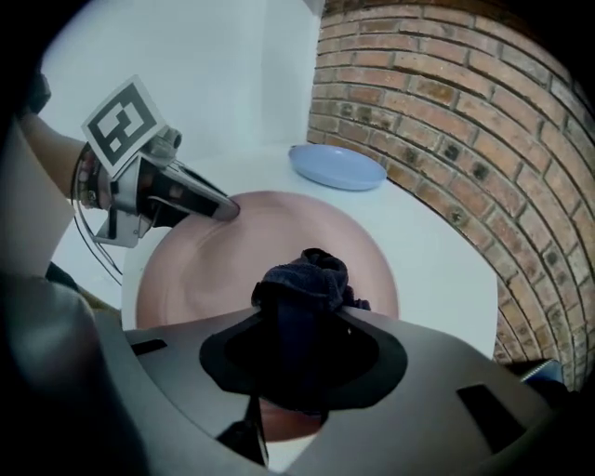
[request] Depth comparison between the surface at (260, 319) and the surface at (351, 112): which is farther?
[A] the surface at (351, 112)
[B] the surface at (260, 319)
[reply] [A]
[request] Does the surface at (285, 259) fall at a range of less than 10in from the camera?
[A] No
[B] Yes
[reply] [B]
[request] From the viewpoint of this shot, is the surface at (375, 292) under 9in away?
[A] No
[B] Yes
[reply] [B]
